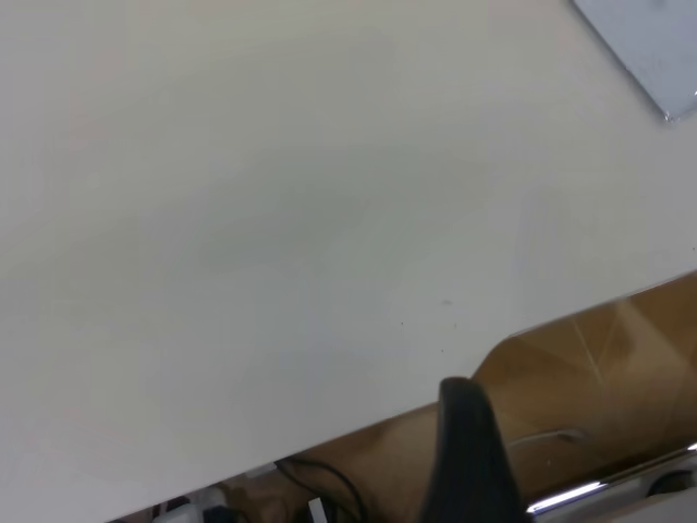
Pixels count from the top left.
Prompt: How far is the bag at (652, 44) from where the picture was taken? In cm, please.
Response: 49.2

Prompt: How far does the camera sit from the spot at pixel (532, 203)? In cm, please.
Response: 46.7

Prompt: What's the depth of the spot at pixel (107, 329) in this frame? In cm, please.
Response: 45.6

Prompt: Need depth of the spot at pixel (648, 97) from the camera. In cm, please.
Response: 48.3

